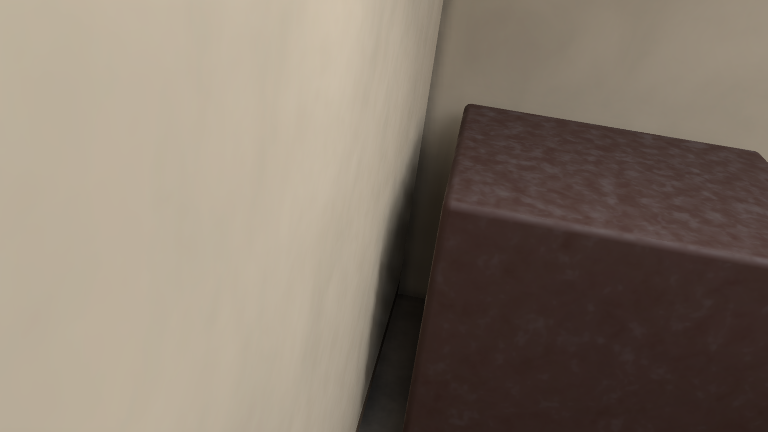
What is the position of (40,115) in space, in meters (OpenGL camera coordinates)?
(-0.118, 0.034, -0.230)

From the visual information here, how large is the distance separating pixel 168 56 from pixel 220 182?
0.114 m

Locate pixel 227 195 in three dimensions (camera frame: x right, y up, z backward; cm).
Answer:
(-10.1, 1.3, -43.3)

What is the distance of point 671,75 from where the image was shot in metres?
1.995

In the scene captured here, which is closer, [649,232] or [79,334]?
[79,334]

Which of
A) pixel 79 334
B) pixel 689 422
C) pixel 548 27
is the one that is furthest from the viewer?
pixel 548 27

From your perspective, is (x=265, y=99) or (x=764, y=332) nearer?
(x=265, y=99)

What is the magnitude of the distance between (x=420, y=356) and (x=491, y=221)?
0.393 m

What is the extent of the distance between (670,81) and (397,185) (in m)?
0.956

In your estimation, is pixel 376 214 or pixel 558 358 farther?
pixel 558 358

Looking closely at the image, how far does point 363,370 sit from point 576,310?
1.767 feet

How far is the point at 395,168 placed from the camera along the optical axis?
1511 millimetres

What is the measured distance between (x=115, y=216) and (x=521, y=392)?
141.5cm

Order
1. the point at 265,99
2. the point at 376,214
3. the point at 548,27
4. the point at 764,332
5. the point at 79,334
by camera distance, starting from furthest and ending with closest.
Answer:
the point at 548,27, the point at 764,332, the point at 376,214, the point at 265,99, the point at 79,334

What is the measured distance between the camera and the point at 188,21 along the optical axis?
33.0 cm

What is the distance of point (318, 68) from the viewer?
0.614 m

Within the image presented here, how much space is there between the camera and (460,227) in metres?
1.417

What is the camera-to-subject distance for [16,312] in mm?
237

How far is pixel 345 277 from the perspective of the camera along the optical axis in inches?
40.95

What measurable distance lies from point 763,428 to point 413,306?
1.194 meters

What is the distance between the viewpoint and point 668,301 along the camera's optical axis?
140.8 cm

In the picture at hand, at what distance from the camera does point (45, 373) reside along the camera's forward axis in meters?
0.262

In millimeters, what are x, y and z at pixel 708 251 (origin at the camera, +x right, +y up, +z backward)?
(654, -72, -1352)
